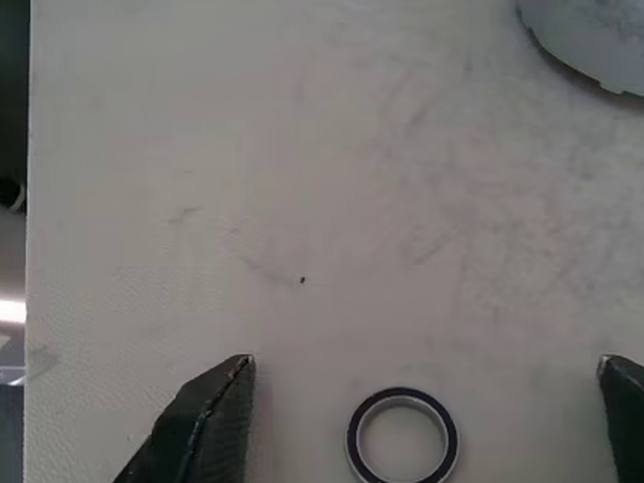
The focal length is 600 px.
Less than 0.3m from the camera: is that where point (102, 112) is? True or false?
true
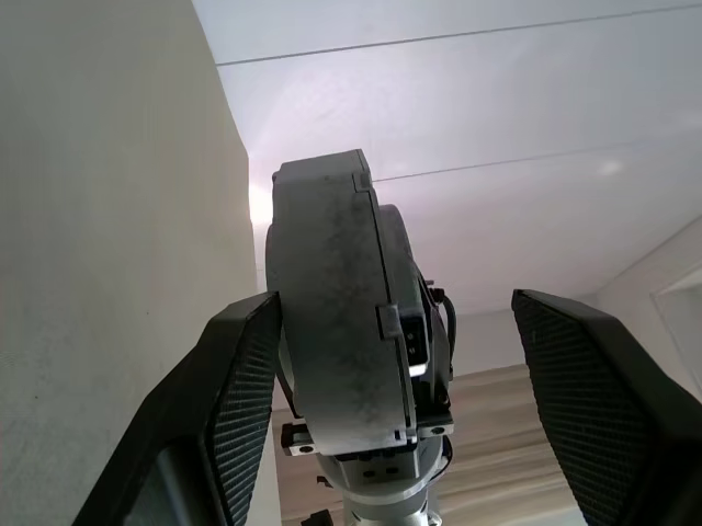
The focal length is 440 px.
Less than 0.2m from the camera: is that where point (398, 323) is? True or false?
true
